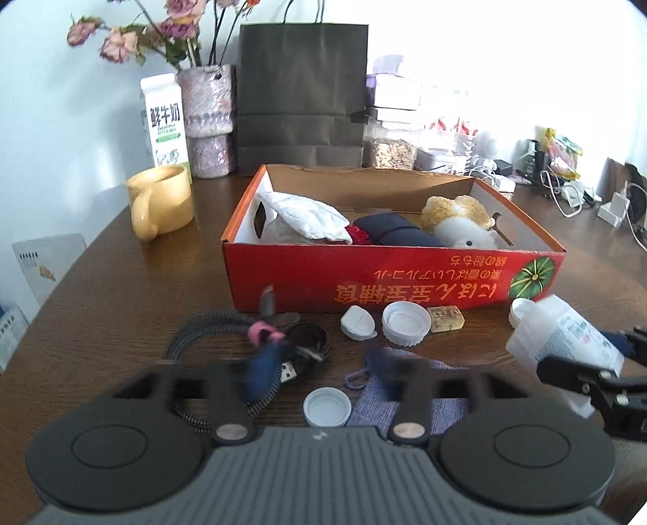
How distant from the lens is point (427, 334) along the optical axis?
244 millimetres

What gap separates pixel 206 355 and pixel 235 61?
59.4 centimetres

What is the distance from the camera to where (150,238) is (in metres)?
0.34

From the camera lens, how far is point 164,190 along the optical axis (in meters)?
0.35

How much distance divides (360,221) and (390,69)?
1.268 ft

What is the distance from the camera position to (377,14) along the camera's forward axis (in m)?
0.50

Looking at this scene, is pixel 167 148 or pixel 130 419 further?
pixel 167 148

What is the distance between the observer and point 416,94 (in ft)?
1.67

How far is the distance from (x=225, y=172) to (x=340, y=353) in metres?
0.51

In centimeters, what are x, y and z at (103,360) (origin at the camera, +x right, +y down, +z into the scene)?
(-18.9, 7.8, 20.2)

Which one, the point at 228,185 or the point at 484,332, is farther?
the point at 228,185

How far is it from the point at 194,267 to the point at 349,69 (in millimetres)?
465

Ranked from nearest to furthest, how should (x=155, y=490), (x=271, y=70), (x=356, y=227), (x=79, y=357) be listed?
(x=155, y=490), (x=79, y=357), (x=356, y=227), (x=271, y=70)

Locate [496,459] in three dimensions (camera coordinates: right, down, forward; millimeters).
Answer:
(35, 38, 44)

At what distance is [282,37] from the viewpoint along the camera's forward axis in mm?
451

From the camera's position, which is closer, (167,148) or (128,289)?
(128,289)

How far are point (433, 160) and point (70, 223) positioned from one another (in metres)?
1.03

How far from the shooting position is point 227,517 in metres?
0.04

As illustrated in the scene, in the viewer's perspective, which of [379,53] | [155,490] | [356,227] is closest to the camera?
[155,490]

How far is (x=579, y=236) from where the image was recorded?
449 millimetres

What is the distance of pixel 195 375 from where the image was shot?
8.4 cm

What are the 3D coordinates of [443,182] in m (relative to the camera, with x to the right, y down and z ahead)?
(0.185, -0.133, 0.421)

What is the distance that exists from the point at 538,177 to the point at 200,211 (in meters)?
0.88
